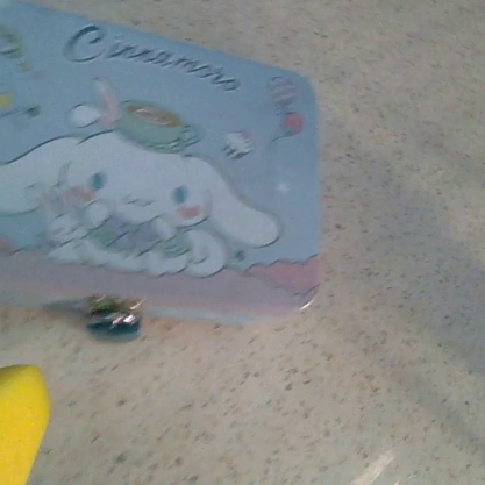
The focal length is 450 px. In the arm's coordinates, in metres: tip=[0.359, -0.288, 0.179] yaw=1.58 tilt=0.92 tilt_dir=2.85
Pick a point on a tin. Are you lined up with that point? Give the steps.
Tin: pixel (123, 168)
Spot straight below the gripper: (157, 403)
Error right in the image ≈ -0.034 m
Error up in the image ≈ 0.093 m
Image right, in the arm's axes = (cos(yaw), sin(yaw)) = (cos(1.58), sin(1.58)) = (-0.009, 1.000)
Image up, in the arm's axes = (-sin(yaw), cos(yaw)) = (-1.000, -0.009)
Move = error right × image right + error up × image up = -0.034 × (-0.009, 1.000) + 0.093 × (-1.000, -0.009) = (-0.093, -0.035) m
Goal = tip + move = (0.359, -0.288) + (-0.093, -0.035) = (0.266, -0.323) m
Distance to move = √((-0.093)² + (-0.035)²) = 0.099 m
Lined up (within 0.02 m)? 0.099 ≥ 0.02, so no
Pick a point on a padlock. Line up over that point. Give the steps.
Padlock: pixel (112, 316)
Spot straight below the gripper: (157, 403)
Error right in the image ≈ -0.030 m
Error up in the image ≈ 0.040 m
Image right, in the arm's axes = (cos(yaw), sin(yaw)) = (cos(1.58), sin(1.58)) = (-0.009, 1.000)
Image up, in the arm's axes = (-sin(yaw), cos(yaw)) = (-1.000, -0.009)
Move = error right × image right + error up × image up = -0.030 × (-0.009, 1.000) + 0.040 × (-1.000, -0.009) = (-0.040, -0.030) m
Goal = tip + move = (0.359, -0.288) + (-0.040, -0.030) = (0.319, -0.318) m
Distance to move = √((-0.040)² + (-0.030)²) = 0.050 m
Lined up before moving (within 0.02 m)? 0.050 ≥ 0.02, so no
